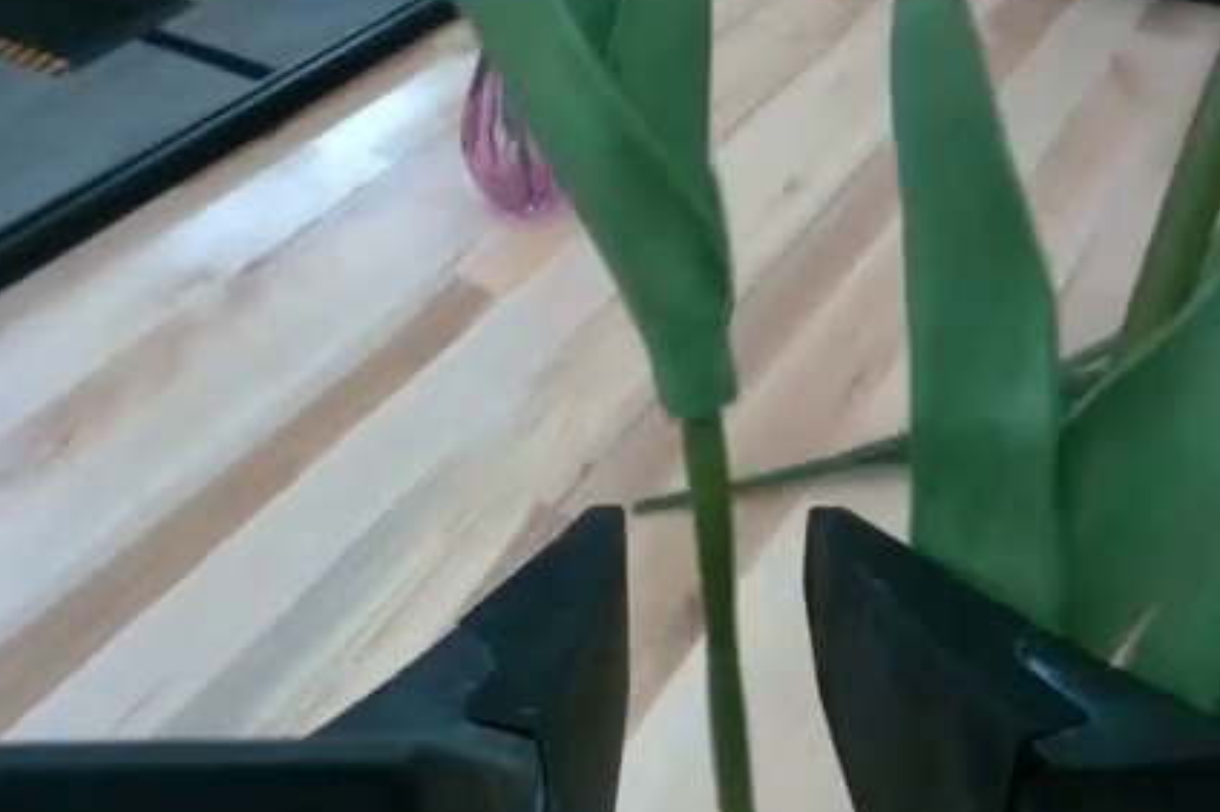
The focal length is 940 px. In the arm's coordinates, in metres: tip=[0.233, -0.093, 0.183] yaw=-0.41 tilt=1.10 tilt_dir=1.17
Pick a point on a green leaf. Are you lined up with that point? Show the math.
Green leaf: pixel (637, 182)
Going straight down, the gripper lands: below the picture
Offset right in the picture ≈ -0.008 m
Offset up in the picture ≈ 0.027 m
Picture right, in the arm's axes = (cos(yaw), sin(yaw)) = (cos(-0.41), sin(-0.41)) = (0.917, -0.399)
Picture up, in the arm's axes = (-sin(yaw), cos(yaw)) = (0.399, 0.917)
Move = offset right * picture right + offset up * picture up = -0.008 * (0.917, -0.399) + 0.027 * (0.399, 0.917) = (0.003, 0.028) m
Target = tip + move = (0.233, -0.093) + (0.003, 0.028) = (0.236, -0.065) m
Length of the move = sqrt(0.003^2 + 0.028^2) = 0.028 m
Lined up (within 0.02 m)? 0.028 >= 0.02, so no
